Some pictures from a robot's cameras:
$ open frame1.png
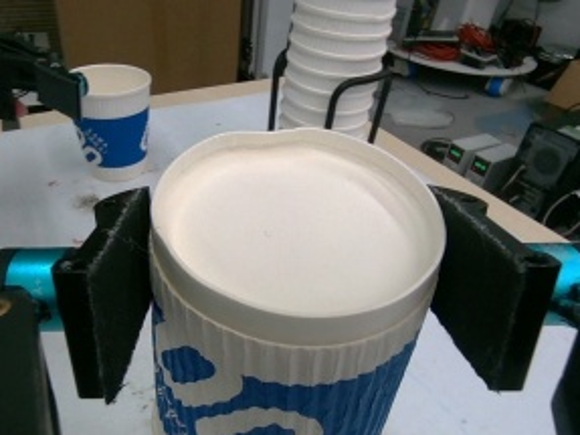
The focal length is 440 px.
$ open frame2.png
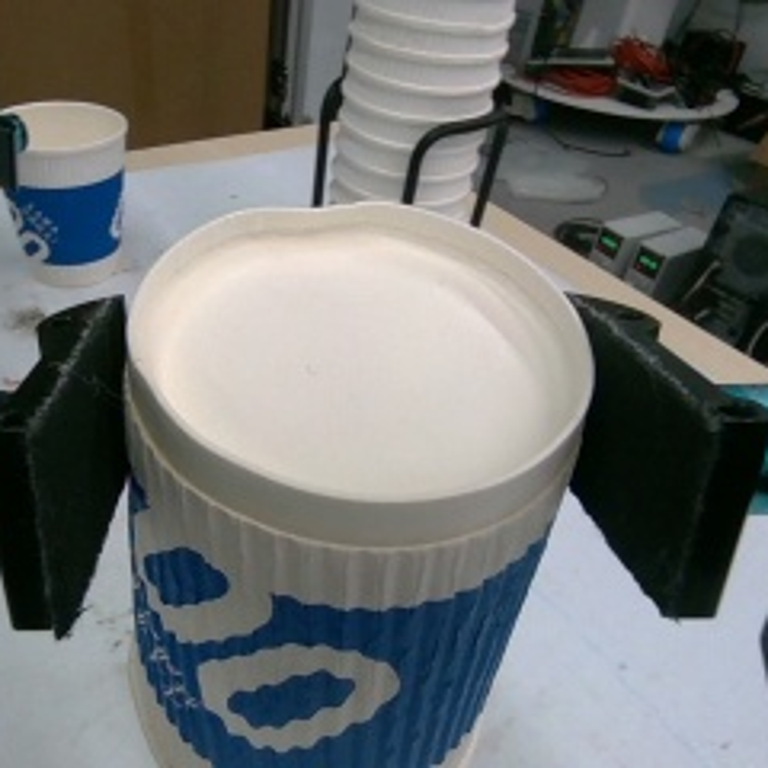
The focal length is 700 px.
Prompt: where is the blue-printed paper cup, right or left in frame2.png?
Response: Left

